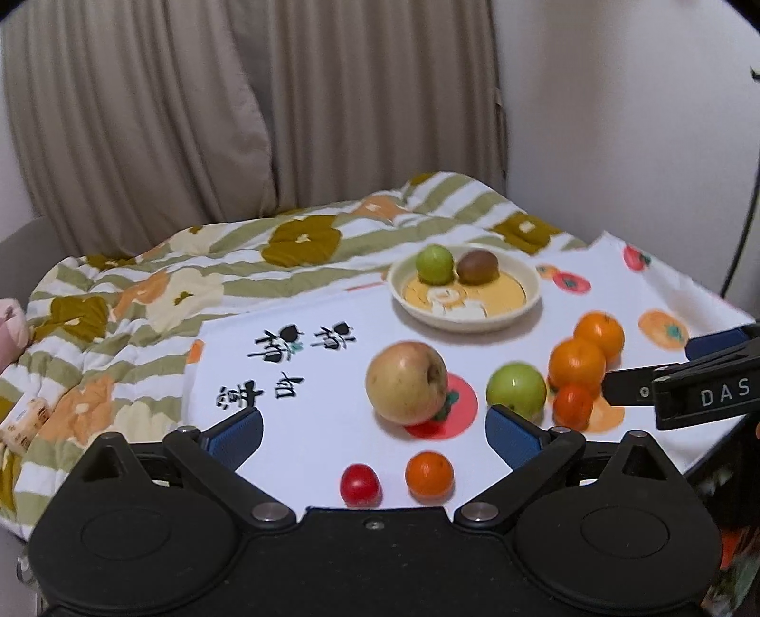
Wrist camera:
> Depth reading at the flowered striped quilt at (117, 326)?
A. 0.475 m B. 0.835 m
B.
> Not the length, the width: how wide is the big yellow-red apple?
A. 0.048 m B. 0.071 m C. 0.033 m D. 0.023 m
B.
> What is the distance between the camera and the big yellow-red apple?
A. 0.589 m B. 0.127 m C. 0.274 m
C.
